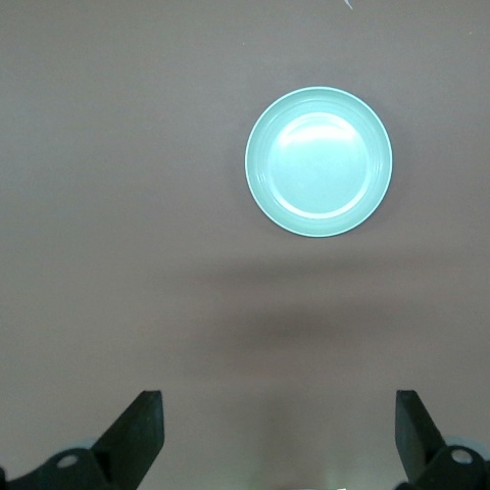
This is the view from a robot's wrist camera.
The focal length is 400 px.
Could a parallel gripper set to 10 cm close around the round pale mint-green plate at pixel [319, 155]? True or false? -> False
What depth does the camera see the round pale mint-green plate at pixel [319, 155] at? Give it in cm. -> Roughly 55.0 cm
